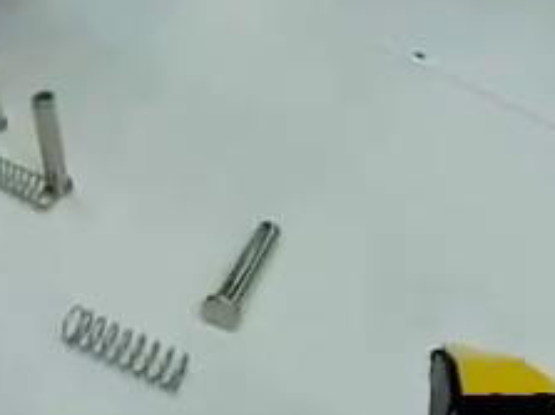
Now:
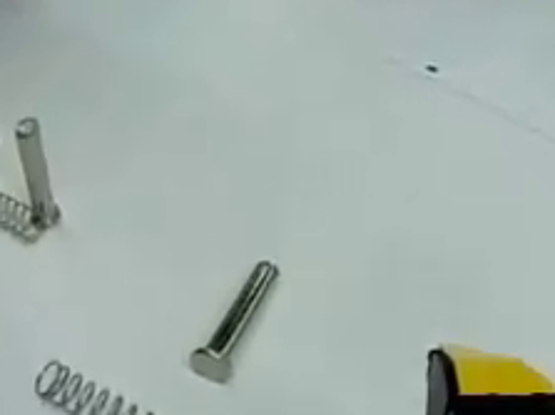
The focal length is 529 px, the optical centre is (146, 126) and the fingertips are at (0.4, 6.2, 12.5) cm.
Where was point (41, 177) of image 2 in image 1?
[54, 148]
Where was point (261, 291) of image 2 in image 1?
[264, 248]
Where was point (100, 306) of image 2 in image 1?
[115, 263]
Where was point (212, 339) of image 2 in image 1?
[221, 289]
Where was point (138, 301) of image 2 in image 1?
[150, 258]
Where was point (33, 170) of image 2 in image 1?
[48, 141]
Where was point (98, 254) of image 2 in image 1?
[109, 218]
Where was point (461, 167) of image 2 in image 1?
[451, 146]
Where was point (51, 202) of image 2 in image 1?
[63, 173]
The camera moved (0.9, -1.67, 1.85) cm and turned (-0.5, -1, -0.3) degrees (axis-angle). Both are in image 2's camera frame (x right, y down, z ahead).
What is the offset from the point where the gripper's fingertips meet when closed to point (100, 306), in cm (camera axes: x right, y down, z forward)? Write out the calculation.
In image 1: (115, 263)
Lens distortion: too large to triangulate
Estimated depth ≈ 22.2 cm
Right of the camera ≈ -2.0 cm
Down from the camera ≈ 7.9 cm
Offset = (right, down, depth) - fingertips = (-2.0, 7.9, 22.2) - (0.4, 6.2, 12.5) = (-2.4, 1.7, 9.7) cm
Between the fingers? no
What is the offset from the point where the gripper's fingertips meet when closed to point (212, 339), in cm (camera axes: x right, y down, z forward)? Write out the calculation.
In image 1: (221, 289)
Lens distortion: too large to triangulate
Estimated depth ≈ 20.0 cm
Right of the camera ≈ 2.7 cm
Down from the camera ≈ 8.6 cm
Offset = (right, down, depth) - fingertips = (2.7, 8.6, 20.0) - (0.4, 6.2, 12.5) = (2.3, 2.4, 7.5) cm
Between the fingers? no
